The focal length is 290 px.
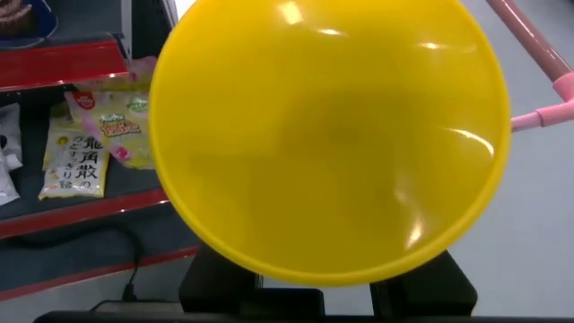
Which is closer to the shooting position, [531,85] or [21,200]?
[21,200]

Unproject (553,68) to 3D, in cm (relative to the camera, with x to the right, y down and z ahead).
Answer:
(40.1, -14.0, 43.9)

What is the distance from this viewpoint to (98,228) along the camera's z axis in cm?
103.8

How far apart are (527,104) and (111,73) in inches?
80.97

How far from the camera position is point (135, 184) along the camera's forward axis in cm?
68.7

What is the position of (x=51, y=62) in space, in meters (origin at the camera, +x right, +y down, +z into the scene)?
(-0.254, -0.108, 0.317)

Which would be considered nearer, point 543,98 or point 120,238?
point 120,238

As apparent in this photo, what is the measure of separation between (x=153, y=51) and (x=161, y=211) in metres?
0.649

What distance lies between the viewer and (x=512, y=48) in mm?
1810

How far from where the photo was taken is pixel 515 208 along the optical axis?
4.283 ft

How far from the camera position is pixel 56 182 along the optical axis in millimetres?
650

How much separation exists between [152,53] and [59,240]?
0.816 meters

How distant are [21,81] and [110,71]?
3.50 inches

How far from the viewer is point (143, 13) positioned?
0.541m

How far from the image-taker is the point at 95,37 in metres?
0.318

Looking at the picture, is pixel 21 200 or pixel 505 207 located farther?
pixel 505 207

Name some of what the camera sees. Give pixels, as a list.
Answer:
- yellow lid (327, 135)

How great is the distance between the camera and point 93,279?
1022mm
